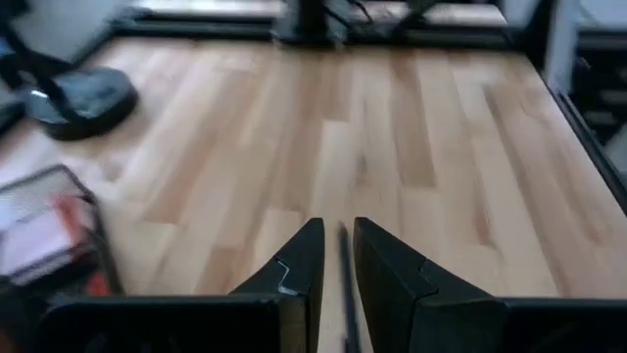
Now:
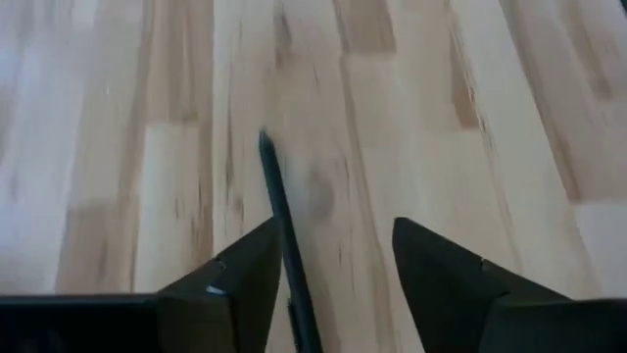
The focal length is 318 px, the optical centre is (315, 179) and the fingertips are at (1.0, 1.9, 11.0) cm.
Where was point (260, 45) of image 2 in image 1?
[346, 172]
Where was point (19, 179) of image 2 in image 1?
[188, 226]
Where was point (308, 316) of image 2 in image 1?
out of view
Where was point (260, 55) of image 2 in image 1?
[345, 178]
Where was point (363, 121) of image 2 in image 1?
[411, 230]
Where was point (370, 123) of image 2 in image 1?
[415, 233]
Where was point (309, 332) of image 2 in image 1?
out of view
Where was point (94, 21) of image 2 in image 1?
[249, 144]
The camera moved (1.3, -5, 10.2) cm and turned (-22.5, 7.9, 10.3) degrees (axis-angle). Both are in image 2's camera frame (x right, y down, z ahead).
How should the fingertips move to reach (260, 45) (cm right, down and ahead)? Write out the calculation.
Match in image 1: (346, 172)
Lens distortion: small
With the camera's turn undone = (346, 172) rotated by (22.5, -7.9, -10.3) degrees = (289, 38)
Disparity in x = 289 - 260 = 29 px
Pixels from centre = 289 - 315 = -26 px
Depth = (focal length * move right - pixels from centre * move ahead) / disparity = (318 * 1.3 - (-26) * 10.2) / 29 = (413.4 - (-265.2)) / 29 = 678.6 / 29 = 23.4 cm
Right of the camera = (x - centre x) * depth / focal length = (260 - 315) * 23.4 / 318 = -4.0 cm
Down from the camera = (y - centre y) * depth / focal length = (45 - 179) * 23.4 / 318 = -9.9 cm
Offset = (right, down, depth) - fingertips = (-4.0, -9.9, 23.4) - (1.0, 1.9, 11.0) = (-5.0, -11.8, 12.4) cm
Is that point where the fingertips would close? no
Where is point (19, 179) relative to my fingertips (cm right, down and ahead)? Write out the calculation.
Match in image 1: (188, 226)
Lens distortion: small
With the camera's turn undone = (188, 226) rotated by (22.5, -7.9, -10.3) degrees = (133, 127)
Disparity in x = 133 - 19 = 114 px
Pixels from centre = 133 - 315 = -182 px
Depth = (focal length * move right - pixels from centre * move ahead) / disparity = (318 * 1.3 - (-182) * 10.2) / 114 = (413.4 - (-1856.4)) / 114 = 2269.8 / 114 = 19.9 cm
Right of the camera: about -18.8 cm
Down from the camera: about 0.0 cm
Offset = (right, down, depth) - fingertips = (-18.8, 0.0, 19.9) - (1.0, 1.9, 11.0) = (-19.8, -1.9, 8.9) cm
Is that point where the fingertips would close? no
